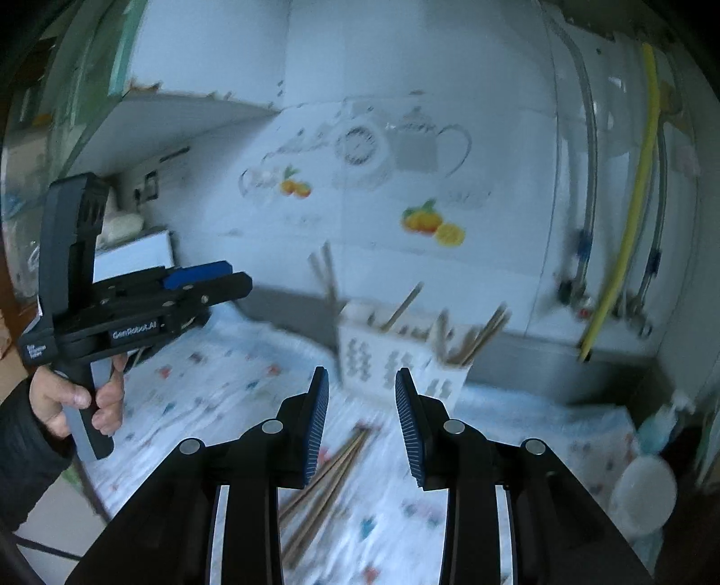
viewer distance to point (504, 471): 62 mm
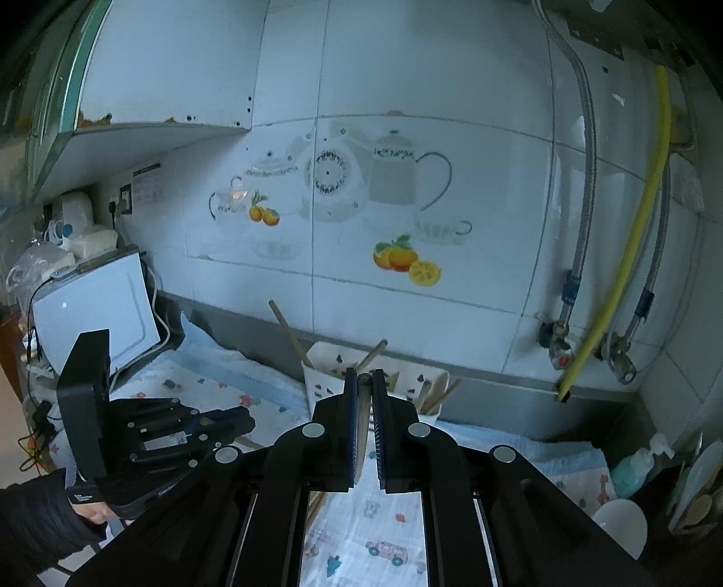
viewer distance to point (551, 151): 252 mm
